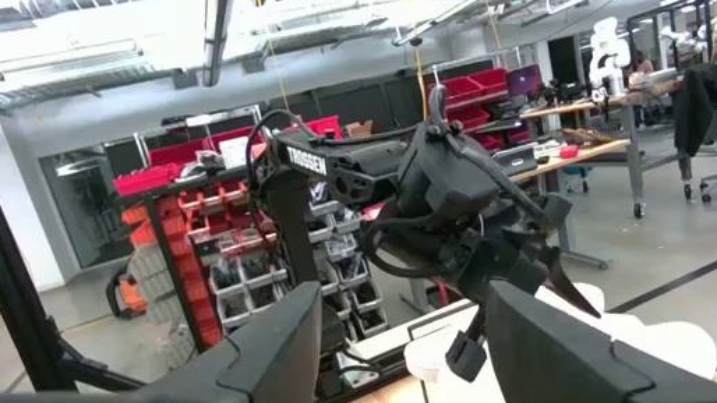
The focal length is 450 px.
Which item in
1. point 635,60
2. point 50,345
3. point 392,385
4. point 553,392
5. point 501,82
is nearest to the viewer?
point 553,392

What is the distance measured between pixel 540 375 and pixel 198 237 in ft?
7.646

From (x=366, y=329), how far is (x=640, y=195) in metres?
2.457

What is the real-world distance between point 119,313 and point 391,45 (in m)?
3.982

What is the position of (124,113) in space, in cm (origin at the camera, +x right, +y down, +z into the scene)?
(-247.9, -92.9, 479.3)

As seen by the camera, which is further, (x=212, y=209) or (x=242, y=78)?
(x=242, y=78)

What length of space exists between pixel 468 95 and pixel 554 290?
4.912 meters

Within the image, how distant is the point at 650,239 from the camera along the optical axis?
3023 millimetres

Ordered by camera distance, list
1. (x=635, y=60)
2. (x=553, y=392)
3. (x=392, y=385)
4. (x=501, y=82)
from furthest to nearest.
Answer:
(x=501, y=82), (x=635, y=60), (x=392, y=385), (x=553, y=392)

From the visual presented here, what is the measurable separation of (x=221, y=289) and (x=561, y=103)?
11.265ft

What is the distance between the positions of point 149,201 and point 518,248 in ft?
7.770

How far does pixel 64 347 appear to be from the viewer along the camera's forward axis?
1.936ft

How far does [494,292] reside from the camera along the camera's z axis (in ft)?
0.327

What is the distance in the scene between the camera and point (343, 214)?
235.9cm

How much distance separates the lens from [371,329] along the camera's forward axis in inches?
95.24

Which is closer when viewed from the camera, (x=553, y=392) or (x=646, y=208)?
(x=553, y=392)

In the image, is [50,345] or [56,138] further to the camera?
[56,138]

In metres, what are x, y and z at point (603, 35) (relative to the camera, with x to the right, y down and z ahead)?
(1.805, -1.221, 3.360)

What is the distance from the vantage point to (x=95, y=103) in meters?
4.717

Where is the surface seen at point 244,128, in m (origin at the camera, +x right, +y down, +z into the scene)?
(-1.070, -0.678, 4.273)

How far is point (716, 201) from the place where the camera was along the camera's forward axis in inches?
132.36

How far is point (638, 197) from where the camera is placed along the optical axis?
341.8 centimetres

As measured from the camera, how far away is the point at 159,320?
2.505 metres
